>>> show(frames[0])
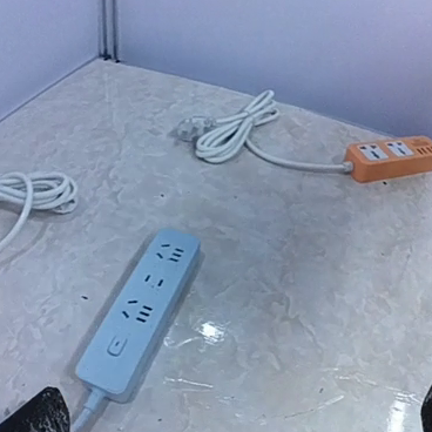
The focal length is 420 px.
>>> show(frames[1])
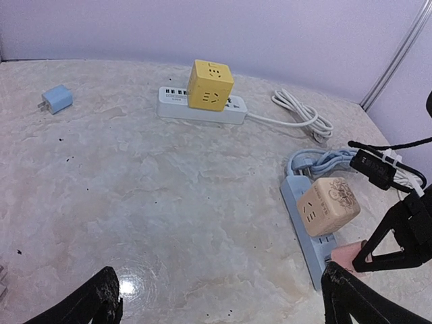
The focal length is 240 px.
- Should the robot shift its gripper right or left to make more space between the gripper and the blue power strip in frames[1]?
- Left
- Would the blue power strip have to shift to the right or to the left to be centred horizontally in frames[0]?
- Right
